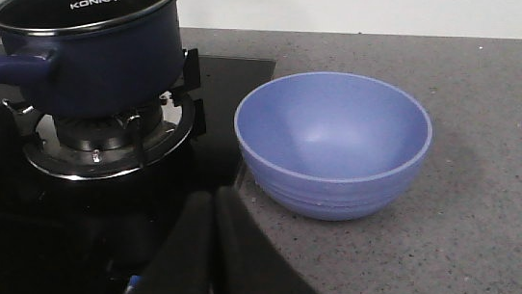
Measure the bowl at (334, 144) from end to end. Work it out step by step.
Physical size ≈ 13.3 cm
Edge pixels: (240, 146), (429, 146)
Apparent size = 429 − 240 = 189 px
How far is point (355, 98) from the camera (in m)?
0.426
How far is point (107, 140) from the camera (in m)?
0.450
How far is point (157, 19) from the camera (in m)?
0.398
